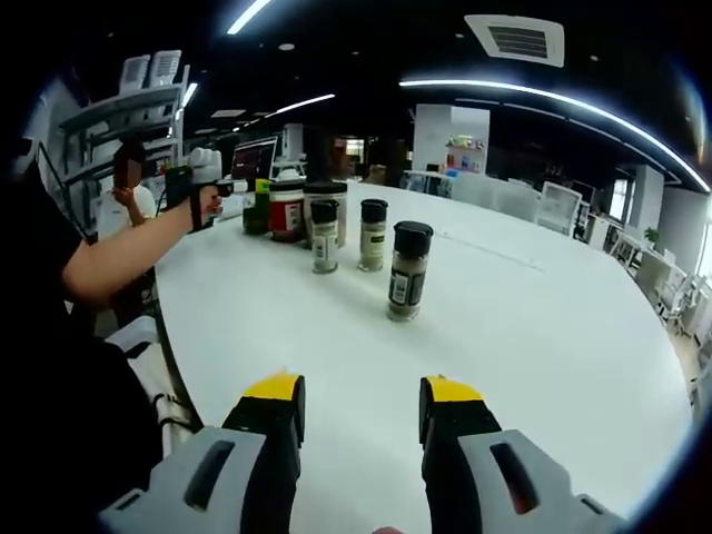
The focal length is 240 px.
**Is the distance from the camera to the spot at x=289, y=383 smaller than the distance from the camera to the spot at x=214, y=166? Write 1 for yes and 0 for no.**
1

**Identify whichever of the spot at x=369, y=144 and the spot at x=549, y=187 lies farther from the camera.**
The spot at x=369, y=144.

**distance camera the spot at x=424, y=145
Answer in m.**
4.745 m.

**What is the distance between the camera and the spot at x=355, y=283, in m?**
0.341 m.

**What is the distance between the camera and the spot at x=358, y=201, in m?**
0.855 m.

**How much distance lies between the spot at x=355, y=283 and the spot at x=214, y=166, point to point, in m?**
0.367 m.

